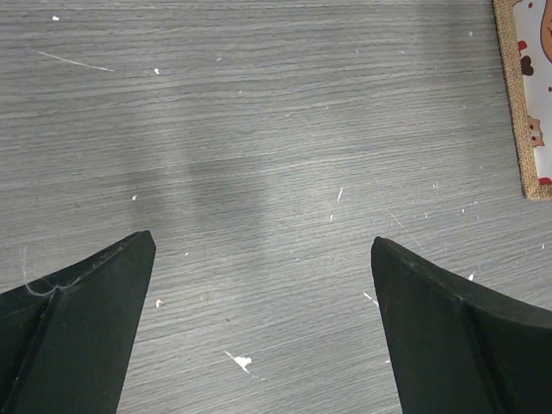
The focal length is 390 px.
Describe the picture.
Two dark gripper fingers are over a scuffed grey wood-grain surface, with part of a tan-edged, cartoon-patterned item in the top right corner.
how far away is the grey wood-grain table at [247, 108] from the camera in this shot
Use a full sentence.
The camera is separated from the grey wood-grain table at [247, 108] by 22.9 centimeters.
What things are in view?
Wood-grain surface, two dark gripper fingers, tan-edged patterned item
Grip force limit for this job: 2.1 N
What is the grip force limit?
2.1 N
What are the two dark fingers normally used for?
They are used for gripping and holding objects.
